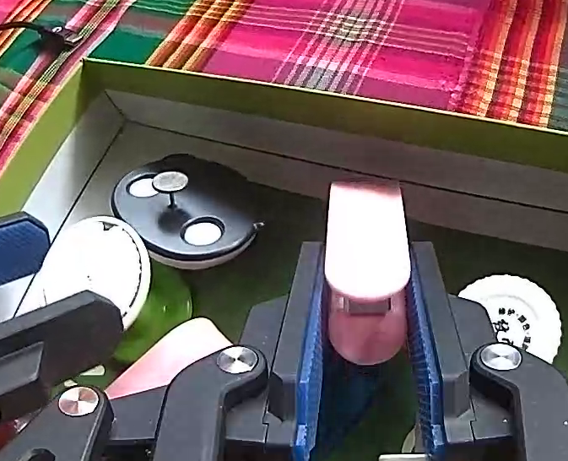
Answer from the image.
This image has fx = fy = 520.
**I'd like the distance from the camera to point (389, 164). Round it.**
That's 0.14 metres.

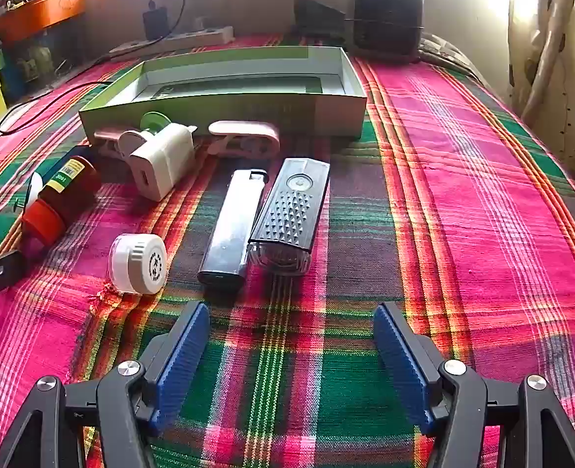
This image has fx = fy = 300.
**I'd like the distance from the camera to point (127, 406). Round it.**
That's 0.06 metres.

